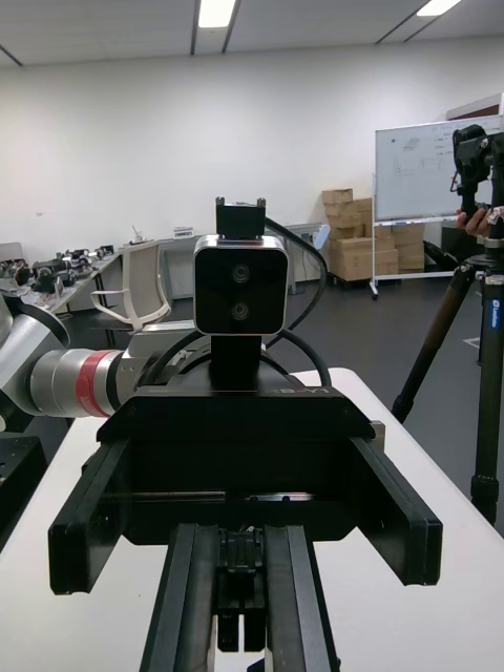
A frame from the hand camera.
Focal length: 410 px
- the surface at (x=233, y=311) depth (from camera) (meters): 0.19
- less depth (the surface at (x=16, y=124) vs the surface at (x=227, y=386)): surface at (x=227, y=386)
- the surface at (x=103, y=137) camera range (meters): 4.60
